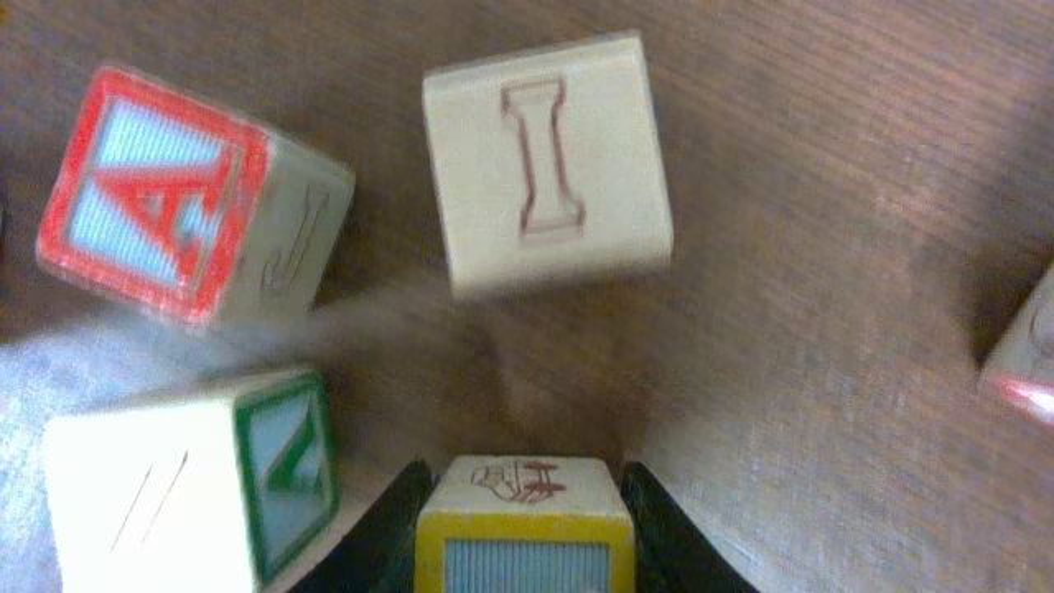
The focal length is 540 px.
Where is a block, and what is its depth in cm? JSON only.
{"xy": [539, 116], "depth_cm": 7.1}
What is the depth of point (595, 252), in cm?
7.2
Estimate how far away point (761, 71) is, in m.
0.100
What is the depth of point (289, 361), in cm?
10.8
